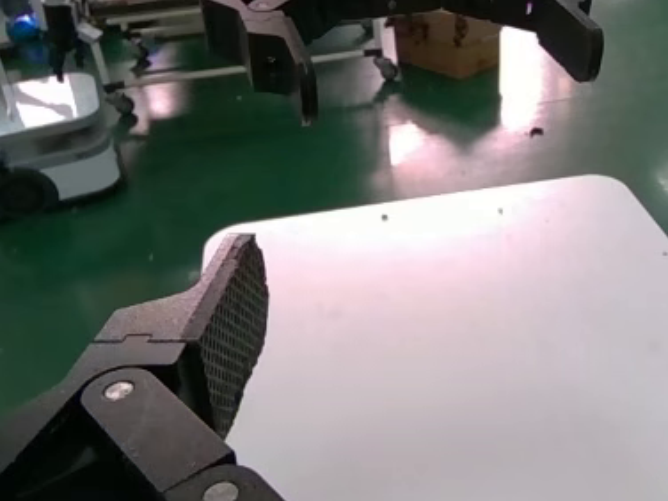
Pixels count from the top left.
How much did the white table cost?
I can't tell the white table's price from this photo.
Does the spot at (665, 185) or the white table at pixel (484, 350) sit farther from the camera?
spot at (665, 185)
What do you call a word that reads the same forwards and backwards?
A palindrome
Checking: how far is the spot at (654, 189) from the white table at pixel (484, 350)? I need it in m. Digits only.
1.52
The spot at (434, 123) is how far from the camera? I need it in m. Digits only.
2.54
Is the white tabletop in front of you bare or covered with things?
The white tabletop looks bare, with no objects resting on it.
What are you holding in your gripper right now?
I'm not holding anything in my gripper.
Assess if the spot at (160, 41) is at a larger distance from the camera than the spot at (615, 306).
Yes.
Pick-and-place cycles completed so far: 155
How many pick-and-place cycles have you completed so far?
155 cycles
